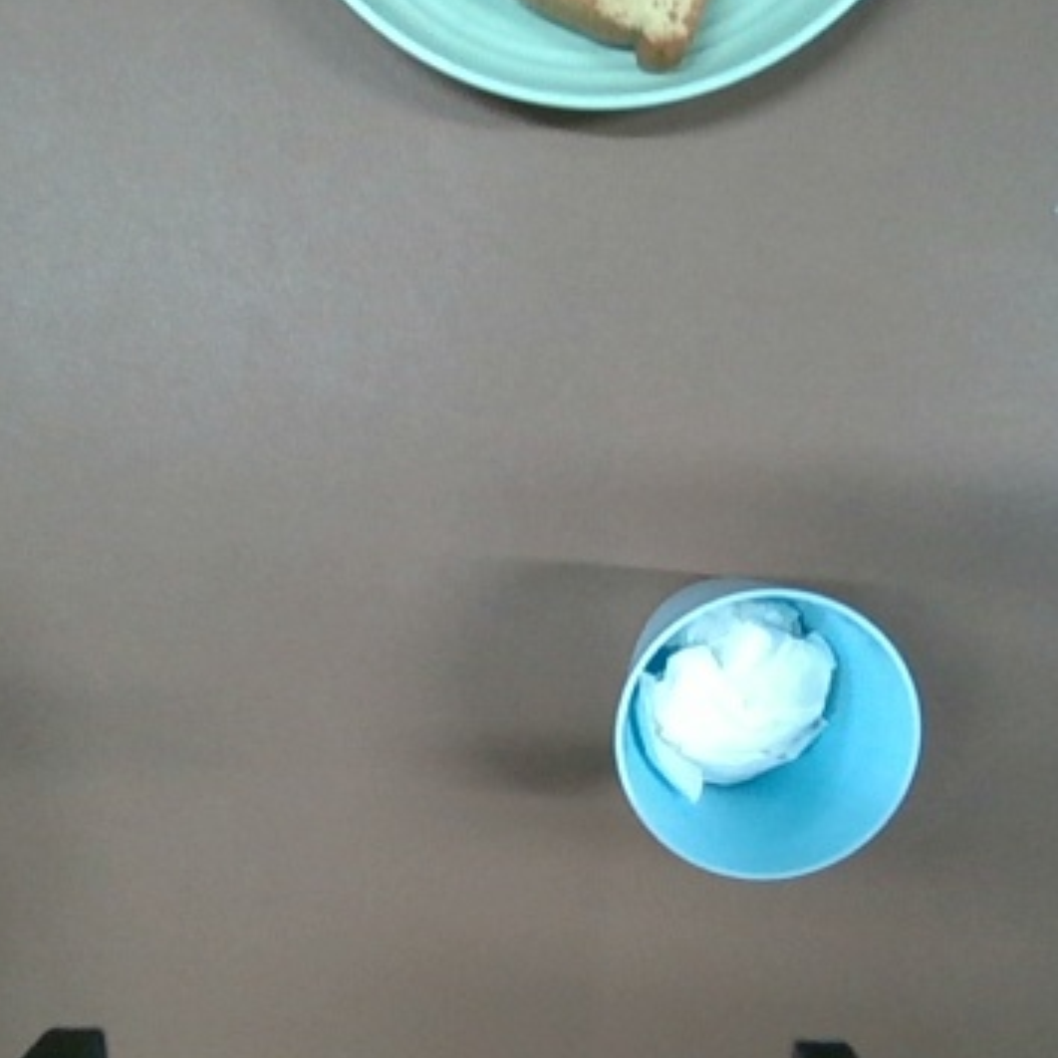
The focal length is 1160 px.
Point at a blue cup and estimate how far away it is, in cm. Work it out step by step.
Position in the image: (808, 814)
Edge pixels: (621, 697), (911, 769)
Size in pixels = √((911 - 621)² + (769 - 697)²) = 299 px
True size ≈ 8.0 cm
Distance from the camera = focal length · true size / size in pixels = 1160 · 8.0 / 299 = 31.0 cm
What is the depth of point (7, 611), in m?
0.376
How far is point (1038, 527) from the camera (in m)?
0.362
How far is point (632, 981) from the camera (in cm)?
40.1
